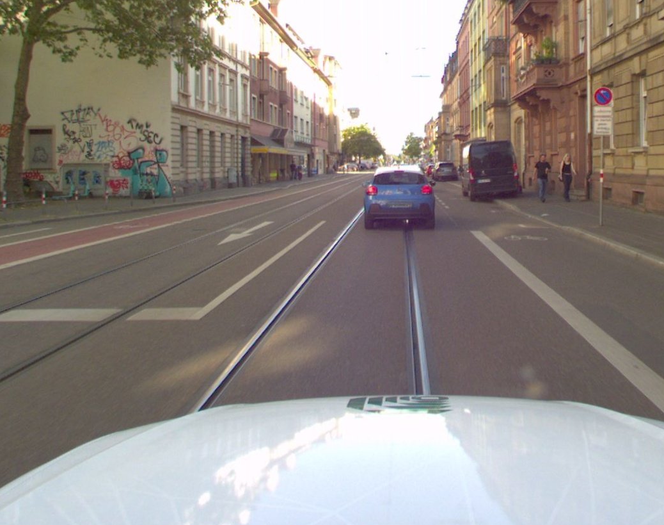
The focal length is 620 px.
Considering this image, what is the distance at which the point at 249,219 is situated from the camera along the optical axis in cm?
1829

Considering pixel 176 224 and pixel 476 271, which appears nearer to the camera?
pixel 476 271

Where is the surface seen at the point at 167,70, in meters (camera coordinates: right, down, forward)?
(-7.80, -9.09, 29.48)

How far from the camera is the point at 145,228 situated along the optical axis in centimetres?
1656

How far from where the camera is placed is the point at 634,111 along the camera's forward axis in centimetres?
1710

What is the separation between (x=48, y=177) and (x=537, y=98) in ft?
76.7

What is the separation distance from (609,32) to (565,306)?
16.4 m

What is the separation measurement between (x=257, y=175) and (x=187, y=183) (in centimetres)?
1681

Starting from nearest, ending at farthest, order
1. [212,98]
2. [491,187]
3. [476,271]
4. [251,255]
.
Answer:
[476,271]
[251,255]
[491,187]
[212,98]

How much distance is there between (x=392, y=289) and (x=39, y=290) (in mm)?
4456

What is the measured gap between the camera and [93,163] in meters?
30.6

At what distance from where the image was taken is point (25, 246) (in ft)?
45.6

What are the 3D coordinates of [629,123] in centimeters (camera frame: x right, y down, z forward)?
(888, -405, 1733)

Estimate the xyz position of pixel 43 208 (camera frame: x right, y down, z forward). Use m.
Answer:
(-10.94, -2.19, 24.95)

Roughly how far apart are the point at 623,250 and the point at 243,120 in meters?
35.5

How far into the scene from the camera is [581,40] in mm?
22362

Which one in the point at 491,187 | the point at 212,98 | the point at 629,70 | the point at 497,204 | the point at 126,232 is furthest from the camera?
the point at 212,98

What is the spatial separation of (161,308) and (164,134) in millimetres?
24628

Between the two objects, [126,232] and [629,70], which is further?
[629,70]

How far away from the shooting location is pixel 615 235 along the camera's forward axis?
11855 millimetres

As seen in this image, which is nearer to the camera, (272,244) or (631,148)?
(272,244)

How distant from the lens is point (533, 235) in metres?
13.2

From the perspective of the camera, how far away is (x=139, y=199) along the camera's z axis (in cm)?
2969
